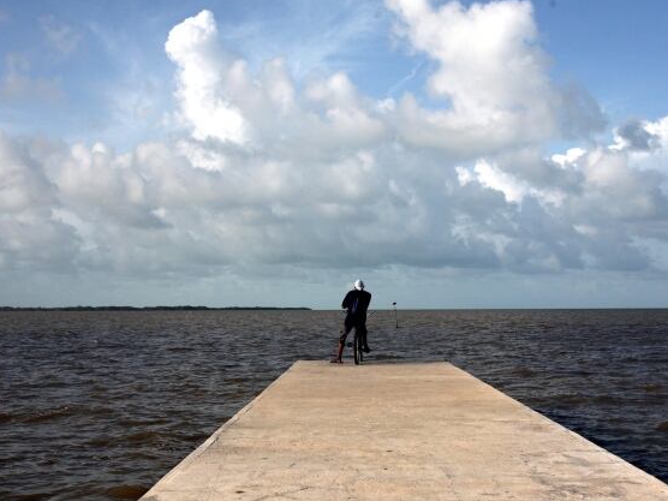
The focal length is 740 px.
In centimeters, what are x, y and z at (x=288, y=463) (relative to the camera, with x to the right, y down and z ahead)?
(-39, 187, 644)

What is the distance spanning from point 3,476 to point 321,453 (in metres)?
4.86

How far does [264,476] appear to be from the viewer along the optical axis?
19.5 ft

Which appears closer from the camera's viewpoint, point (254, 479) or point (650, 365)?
point (254, 479)

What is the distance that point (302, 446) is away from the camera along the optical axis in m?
7.21

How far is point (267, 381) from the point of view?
19905mm

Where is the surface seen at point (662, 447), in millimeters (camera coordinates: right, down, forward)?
(4995, 2999, 10947)

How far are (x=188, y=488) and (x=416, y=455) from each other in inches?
84.3

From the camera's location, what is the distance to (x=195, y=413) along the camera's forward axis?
14.2 m

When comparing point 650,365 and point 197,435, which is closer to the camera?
point 197,435

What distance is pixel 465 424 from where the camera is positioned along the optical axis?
8320 mm

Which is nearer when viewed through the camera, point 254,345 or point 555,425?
point 555,425

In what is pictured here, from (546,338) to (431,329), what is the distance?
17.1m

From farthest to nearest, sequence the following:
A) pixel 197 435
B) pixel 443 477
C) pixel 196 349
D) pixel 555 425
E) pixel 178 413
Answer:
1. pixel 196 349
2. pixel 178 413
3. pixel 197 435
4. pixel 555 425
5. pixel 443 477

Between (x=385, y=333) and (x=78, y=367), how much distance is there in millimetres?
29339

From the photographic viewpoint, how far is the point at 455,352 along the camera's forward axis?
3104 centimetres

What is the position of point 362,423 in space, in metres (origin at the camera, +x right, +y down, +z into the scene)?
(0.33, 2.02, 8.53)

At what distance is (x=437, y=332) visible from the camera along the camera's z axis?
55.7 meters

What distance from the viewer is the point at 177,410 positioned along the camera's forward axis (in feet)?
48.2

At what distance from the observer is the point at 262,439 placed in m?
7.61

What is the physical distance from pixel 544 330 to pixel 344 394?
50.0 meters

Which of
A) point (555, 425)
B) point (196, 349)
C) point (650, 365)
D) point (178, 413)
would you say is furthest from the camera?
point (196, 349)

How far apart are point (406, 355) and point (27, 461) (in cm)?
1968
